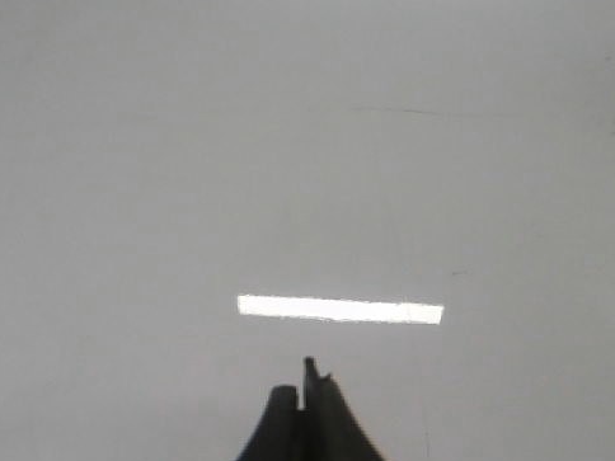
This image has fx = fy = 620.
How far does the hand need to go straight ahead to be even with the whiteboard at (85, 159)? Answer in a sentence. For the fingertips to be even with the whiteboard at (85, 159), the arm must advance 270 mm.
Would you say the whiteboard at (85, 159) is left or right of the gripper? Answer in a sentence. Measured against the claw, the whiteboard at (85, 159) lies left.
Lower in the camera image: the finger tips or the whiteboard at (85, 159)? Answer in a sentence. In the camera image, the finger tips appear lower than the whiteboard at (85, 159).
